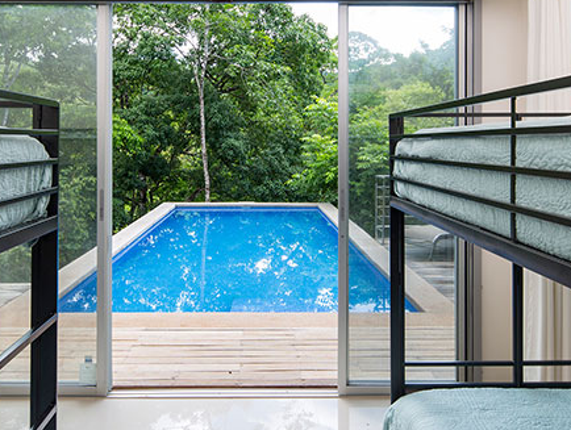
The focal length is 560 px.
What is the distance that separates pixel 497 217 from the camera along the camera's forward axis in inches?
53.0

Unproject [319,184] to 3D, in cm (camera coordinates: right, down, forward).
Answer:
(50, -47, 870)

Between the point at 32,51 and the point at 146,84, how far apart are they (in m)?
5.70

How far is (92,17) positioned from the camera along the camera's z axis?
285 cm

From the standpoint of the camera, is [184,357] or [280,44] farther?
[280,44]

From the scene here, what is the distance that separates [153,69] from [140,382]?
6.16 metres

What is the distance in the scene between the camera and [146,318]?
4320mm

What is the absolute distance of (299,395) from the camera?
3.00 meters

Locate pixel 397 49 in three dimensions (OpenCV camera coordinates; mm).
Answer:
(593, -884, 3009)

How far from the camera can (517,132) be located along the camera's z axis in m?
1.19

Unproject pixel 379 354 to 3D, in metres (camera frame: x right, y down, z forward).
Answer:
(0.50, 0.74, 3.06)

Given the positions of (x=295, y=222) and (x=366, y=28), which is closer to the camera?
(x=366, y=28)

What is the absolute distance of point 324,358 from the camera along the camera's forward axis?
11.6 ft

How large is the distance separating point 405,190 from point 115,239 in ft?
15.8

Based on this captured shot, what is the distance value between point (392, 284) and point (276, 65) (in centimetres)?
707

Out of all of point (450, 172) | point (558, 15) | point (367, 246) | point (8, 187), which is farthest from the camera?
point (367, 246)

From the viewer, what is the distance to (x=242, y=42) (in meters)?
8.50

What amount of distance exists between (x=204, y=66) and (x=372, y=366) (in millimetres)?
6466

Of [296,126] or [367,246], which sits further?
[296,126]

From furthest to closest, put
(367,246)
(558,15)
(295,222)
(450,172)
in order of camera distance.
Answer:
(295,222) → (367,246) → (558,15) → (450,172)

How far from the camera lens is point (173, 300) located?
6.29 meters

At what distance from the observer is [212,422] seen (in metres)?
2.67

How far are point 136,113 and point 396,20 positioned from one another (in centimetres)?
605
